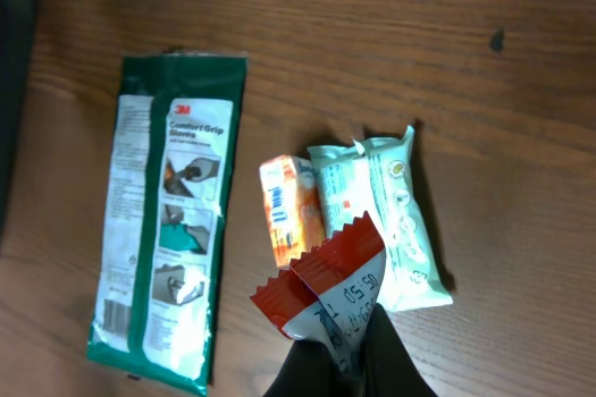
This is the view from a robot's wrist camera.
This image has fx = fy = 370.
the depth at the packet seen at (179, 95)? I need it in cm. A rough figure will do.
Looks like 33 centimetres.
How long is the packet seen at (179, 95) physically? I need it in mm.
About 299 millimetres.
